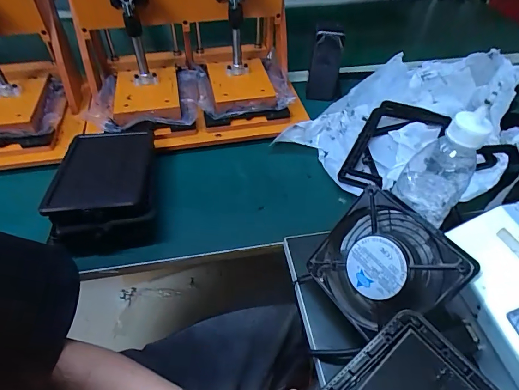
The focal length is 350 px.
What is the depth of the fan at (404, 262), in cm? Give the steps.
Opposite edges: (347, 211), (451, 299)
Actual span ≈ 13.8 cm
Span in the image = √((451 - 347)² + (299 - 211)²) = 136 px
Depth = focal length × actual span / span in the image = 350 × 13.8 / 136 = 35.5 cm
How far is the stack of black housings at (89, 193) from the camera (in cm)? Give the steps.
Opposite edges: (39, 205), (153, 204)
Actual span ≈ 15.9 cm
Span in the image = √((153 - 39)² + (205 - 204)²) = 114 px
Depth = focal length × actual span / span in the image = 350 × 15.9 / 114 = 48.8 cm
